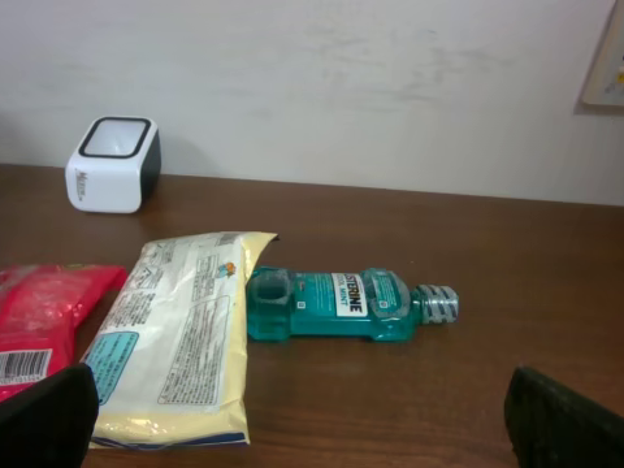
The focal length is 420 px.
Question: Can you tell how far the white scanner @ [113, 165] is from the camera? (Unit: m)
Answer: 0.489 metres.

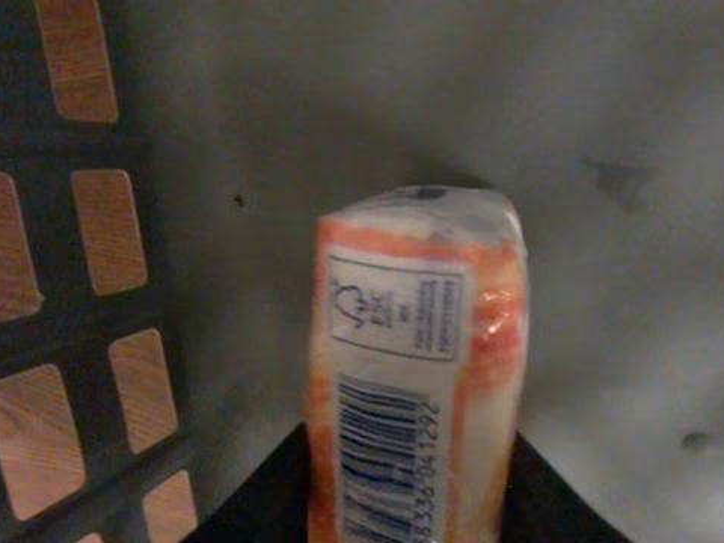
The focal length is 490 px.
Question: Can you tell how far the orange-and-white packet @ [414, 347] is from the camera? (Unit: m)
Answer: 0.068 metres.

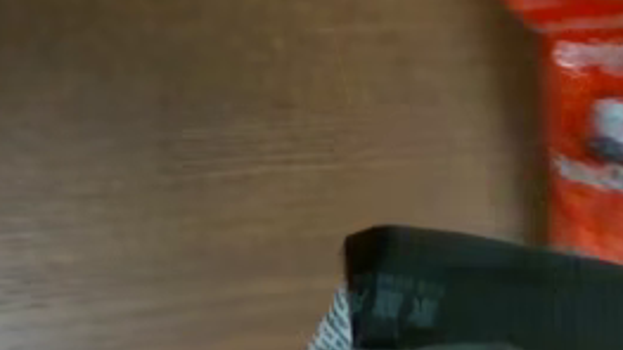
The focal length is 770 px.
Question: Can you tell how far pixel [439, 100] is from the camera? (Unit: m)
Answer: 0.197 metres.

